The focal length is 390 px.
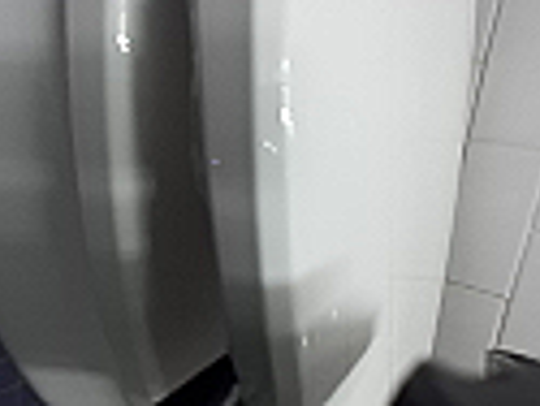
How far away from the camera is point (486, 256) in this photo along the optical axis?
44.2 centimetres

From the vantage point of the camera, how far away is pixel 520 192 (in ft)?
1.368

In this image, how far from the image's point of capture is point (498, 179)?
42.8cm

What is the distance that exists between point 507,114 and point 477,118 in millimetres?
31

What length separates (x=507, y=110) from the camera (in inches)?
16.47

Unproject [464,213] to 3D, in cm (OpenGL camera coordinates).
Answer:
(23.3, -1.3, -45.1)

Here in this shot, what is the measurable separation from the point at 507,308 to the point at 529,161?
0.564 feet

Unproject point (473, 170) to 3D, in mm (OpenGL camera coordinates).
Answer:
(239, 38, -443)

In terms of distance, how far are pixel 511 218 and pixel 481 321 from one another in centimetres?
13.2

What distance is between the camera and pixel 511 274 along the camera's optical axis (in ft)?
1.405

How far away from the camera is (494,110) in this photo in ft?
1.399

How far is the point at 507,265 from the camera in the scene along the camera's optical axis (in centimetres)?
43.0

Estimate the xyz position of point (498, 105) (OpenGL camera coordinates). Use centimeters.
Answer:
(25.8, 11.0, -42.4)

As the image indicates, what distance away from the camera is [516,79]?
41.1 centimetres

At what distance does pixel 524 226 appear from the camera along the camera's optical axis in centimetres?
41.8
